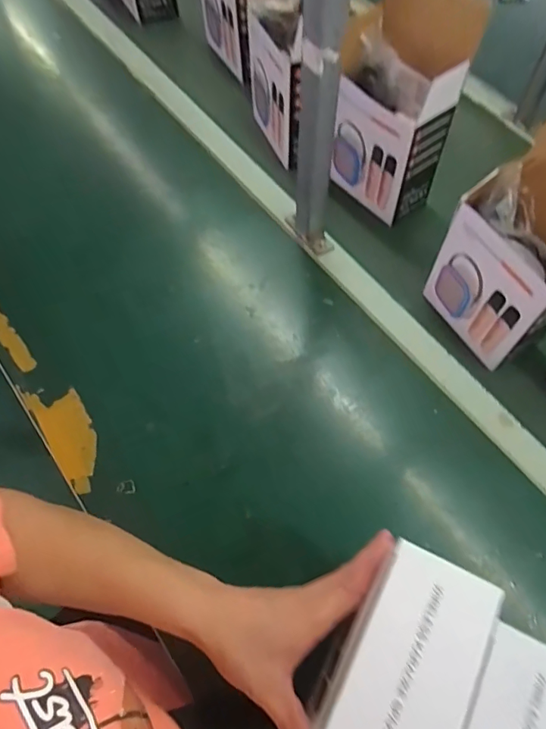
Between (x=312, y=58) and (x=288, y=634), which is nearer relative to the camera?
(x=288, y=634)

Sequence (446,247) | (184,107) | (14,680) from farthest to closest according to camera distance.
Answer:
(184,107), (446,247), (14,680)

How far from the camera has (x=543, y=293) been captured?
447 millimetres

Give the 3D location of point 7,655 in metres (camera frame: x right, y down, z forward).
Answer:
(-0.137, 0.153, 0.225)

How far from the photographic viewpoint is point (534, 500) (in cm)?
44.9

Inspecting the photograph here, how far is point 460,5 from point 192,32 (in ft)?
1.965

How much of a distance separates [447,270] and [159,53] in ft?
2.474

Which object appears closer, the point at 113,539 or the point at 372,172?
the point at 113,539

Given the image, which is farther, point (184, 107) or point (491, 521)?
point (184, 107)

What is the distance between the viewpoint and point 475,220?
1.613 ft

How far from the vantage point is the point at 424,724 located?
0.236m

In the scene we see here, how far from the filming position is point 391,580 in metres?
0.284

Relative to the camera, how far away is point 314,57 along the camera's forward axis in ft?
1.556

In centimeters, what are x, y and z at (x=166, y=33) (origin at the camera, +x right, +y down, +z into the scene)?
(-18.7, -59.5, 96.2)

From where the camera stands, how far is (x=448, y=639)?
0.851ft

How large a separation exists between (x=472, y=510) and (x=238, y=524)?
0.820ft

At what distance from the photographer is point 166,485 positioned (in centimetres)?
47.3

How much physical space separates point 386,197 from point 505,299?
24.3 cm

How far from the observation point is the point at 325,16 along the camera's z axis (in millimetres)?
448

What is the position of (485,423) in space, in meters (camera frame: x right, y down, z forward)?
(0.248, 0.071, 0.494)

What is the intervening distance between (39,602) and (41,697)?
0.393 ft

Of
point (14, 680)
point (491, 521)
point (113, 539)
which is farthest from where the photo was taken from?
point (491, 521)

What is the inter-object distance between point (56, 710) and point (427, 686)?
21.3cm
